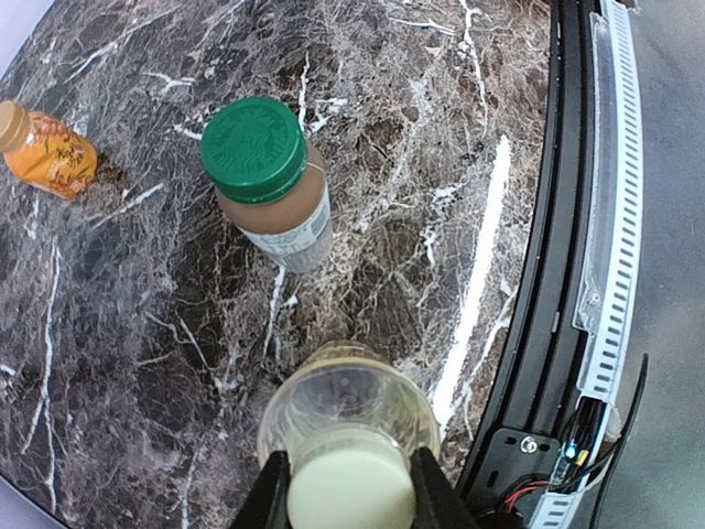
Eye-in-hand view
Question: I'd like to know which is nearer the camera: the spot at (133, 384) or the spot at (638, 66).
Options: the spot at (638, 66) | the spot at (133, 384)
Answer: the spot at (133, 384)

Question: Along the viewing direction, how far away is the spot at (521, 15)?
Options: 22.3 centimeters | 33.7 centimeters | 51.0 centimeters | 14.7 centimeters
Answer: 33.7 centimeters

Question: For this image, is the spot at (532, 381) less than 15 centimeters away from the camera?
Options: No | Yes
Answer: No

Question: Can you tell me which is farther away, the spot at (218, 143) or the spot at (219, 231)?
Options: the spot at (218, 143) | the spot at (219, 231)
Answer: the spot at (219, 231)

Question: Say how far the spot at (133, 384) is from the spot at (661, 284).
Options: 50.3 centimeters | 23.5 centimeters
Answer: 50.3 centimeters

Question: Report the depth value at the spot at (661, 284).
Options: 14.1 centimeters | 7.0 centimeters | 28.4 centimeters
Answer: 28.4 centimeters

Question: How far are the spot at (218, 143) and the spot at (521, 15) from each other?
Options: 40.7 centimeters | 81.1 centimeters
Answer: 40.7 centimeters

